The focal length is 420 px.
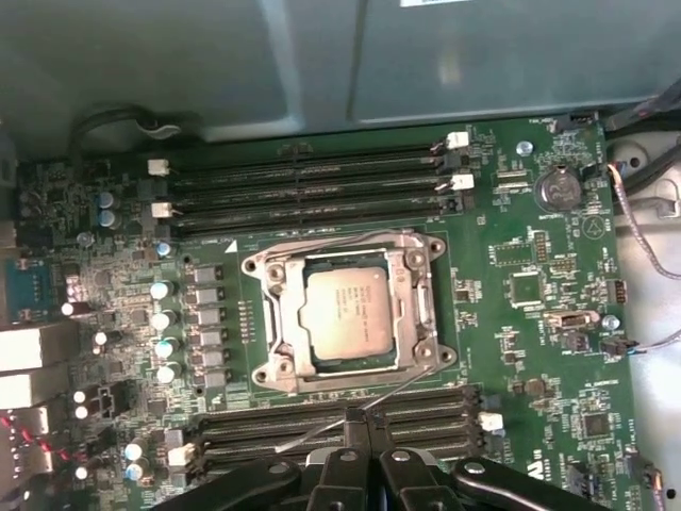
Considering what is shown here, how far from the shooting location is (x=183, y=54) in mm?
139

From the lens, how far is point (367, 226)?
0.214 m

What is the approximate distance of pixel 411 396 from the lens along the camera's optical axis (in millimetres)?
209

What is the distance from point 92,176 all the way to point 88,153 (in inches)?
0.44

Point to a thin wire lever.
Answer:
(301, 441)

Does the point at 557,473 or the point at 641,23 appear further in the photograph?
the point at 557,473

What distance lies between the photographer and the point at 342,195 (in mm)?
212

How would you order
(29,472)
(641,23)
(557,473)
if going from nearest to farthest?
(641,23), (29,472), (557,473)

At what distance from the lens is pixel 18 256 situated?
20.5cm

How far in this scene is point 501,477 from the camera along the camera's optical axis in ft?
0.325

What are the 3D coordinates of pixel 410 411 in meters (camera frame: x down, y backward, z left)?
(0.075, -0.210, -0.035)

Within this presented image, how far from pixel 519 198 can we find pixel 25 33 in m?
0.211

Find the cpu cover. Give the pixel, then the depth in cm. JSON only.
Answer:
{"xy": [425, 309], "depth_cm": 20.8}

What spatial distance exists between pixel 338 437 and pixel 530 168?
168mm

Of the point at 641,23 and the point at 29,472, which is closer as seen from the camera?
the point at 641,23

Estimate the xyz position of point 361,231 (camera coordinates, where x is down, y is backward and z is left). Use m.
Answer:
(-0.015, -0.213, -0.010)

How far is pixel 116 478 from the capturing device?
8.23 inches

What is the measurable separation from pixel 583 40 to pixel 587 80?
0.139 ft

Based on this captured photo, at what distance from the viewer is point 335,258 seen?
0.211 metres
